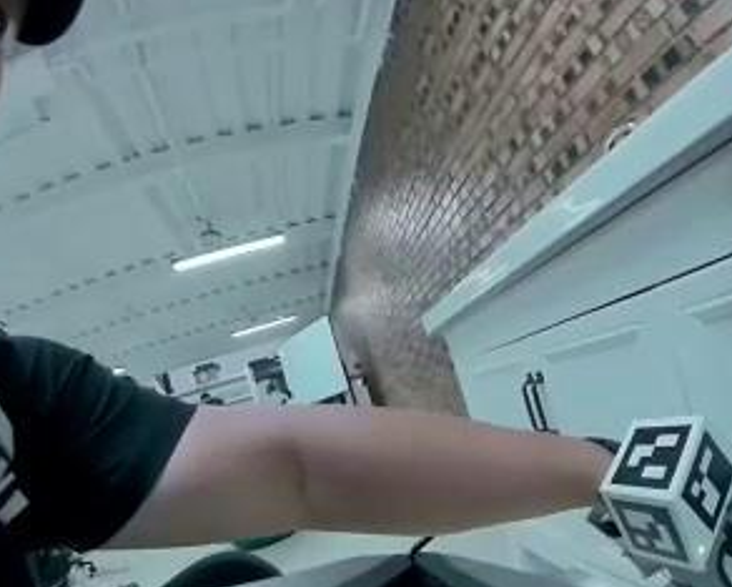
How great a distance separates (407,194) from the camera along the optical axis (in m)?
2.155

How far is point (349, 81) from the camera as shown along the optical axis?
2.505 meters

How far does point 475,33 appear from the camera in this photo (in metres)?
1.200

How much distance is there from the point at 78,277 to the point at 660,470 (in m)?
4.702

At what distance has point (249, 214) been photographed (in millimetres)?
3780

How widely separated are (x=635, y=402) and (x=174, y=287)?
15.448 feet

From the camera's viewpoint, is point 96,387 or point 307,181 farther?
point 307,181

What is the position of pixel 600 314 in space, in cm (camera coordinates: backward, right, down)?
(-40.4, 28.0, 1.7)

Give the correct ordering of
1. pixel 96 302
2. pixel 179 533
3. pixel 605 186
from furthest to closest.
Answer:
1. pixel 96 302
2. pixel 605 186
3. pixel 179 533

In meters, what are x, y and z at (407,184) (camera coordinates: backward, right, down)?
(-2.128, 0.222, -0.615)

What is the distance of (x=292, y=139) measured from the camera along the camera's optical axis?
110.00 inches

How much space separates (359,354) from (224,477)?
13.254ft

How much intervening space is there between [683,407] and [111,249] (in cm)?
427.7

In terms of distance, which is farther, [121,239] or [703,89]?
[121,239]

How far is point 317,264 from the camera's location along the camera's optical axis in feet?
15.650

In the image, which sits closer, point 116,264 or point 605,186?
point 605,186

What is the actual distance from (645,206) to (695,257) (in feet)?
0.241

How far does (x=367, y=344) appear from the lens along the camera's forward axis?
3.931 metres

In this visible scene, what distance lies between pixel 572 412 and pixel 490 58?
1.191 m

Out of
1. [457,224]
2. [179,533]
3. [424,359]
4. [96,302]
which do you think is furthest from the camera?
[96,302]

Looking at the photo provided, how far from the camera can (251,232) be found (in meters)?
4.017

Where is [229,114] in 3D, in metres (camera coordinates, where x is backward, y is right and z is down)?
(-2.509, -0.928, -1.228)

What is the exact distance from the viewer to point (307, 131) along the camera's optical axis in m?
2.793
